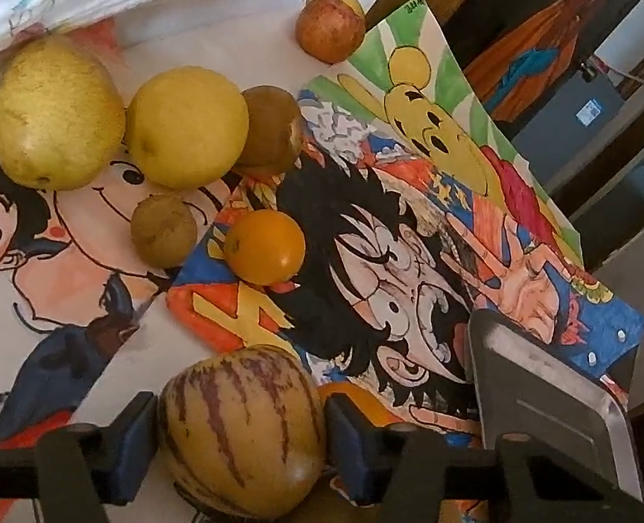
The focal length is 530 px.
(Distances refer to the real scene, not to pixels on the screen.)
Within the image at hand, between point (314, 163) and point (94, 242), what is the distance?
6.90 inches

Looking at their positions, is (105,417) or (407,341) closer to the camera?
(105,417)

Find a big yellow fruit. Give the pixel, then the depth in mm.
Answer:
(58, 113), 163 mm

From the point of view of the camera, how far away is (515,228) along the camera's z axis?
0.412 m

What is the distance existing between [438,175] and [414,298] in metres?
0.134

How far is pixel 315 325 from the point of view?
0.240m

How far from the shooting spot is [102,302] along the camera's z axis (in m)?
0.176

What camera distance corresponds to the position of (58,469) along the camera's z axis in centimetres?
7.5

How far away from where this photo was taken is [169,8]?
304 millimetres

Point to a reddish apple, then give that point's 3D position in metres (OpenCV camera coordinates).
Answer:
(330,29), at (0.013, -0.209, 0.438)

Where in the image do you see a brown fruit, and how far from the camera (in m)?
(270, 127), 0.259 m

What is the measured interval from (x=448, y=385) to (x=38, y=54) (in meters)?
0.255

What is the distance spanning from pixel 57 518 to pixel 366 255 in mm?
255

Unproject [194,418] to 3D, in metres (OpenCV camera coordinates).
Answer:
(-0.031, 0.040, 0.125)

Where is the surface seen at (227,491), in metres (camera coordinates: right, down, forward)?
(-0.023, 0.059, 0.122)

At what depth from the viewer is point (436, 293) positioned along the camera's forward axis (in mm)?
328

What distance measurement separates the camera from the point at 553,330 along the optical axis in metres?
0.389

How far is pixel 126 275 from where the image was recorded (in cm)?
19.1

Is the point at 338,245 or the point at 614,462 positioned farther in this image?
the point at 614,462

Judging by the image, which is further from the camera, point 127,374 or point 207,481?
point 127,374
